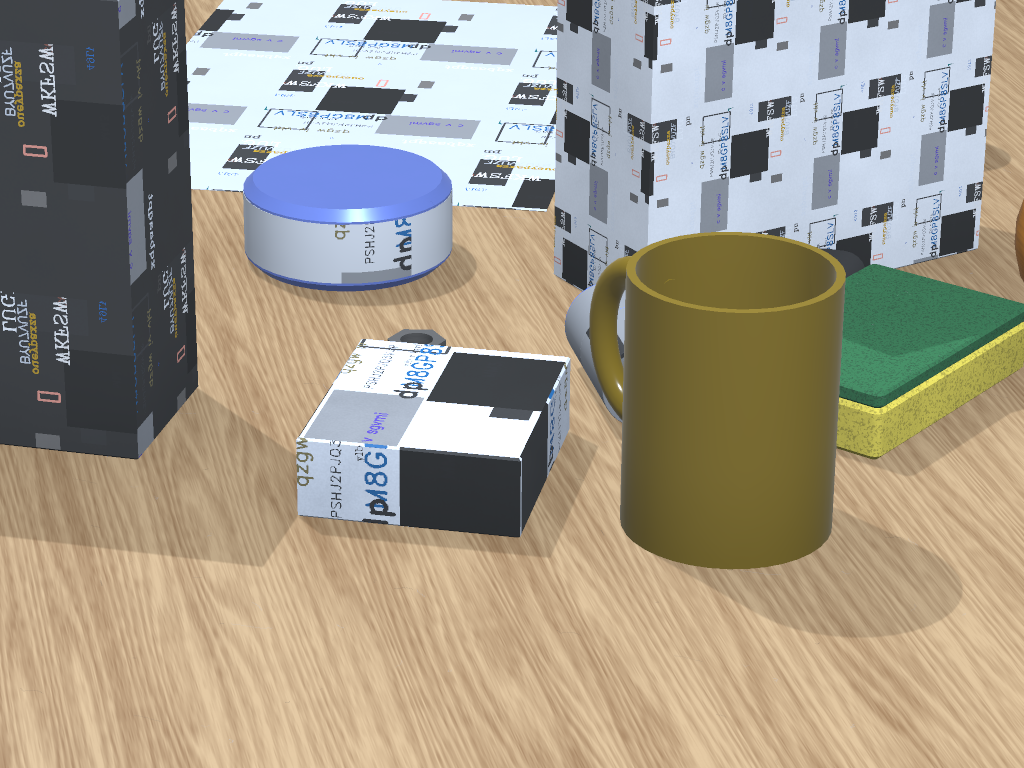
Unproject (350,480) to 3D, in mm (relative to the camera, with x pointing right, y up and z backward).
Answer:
(-54, -32, -1047)

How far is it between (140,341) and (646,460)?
18.9 cm

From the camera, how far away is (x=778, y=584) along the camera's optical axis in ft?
3.33

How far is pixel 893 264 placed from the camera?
1.27 m

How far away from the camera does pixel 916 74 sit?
1238 millimetres

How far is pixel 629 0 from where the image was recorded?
1170mm

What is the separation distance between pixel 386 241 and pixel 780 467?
274mm

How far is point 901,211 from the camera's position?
126.0cm

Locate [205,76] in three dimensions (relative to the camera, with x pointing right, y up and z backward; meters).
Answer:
(-0.147, 0.147, -1.492)

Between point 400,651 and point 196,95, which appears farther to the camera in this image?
point 196,95

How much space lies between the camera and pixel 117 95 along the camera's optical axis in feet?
3.42

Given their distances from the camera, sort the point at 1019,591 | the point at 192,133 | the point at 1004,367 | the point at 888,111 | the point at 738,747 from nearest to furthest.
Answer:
the point at 738,747 < the point at 1019,591 < the point at 1004,367 < the point at 888,111 < the point at 192,133

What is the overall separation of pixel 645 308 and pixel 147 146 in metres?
0.19

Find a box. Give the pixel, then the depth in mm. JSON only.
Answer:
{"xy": [434, 438], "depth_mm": 1045}

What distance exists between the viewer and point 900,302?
1167mm

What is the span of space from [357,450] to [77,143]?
0.463 feet

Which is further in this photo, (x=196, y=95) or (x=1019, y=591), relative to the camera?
(x=196, y=95)

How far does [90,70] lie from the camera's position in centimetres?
104.1
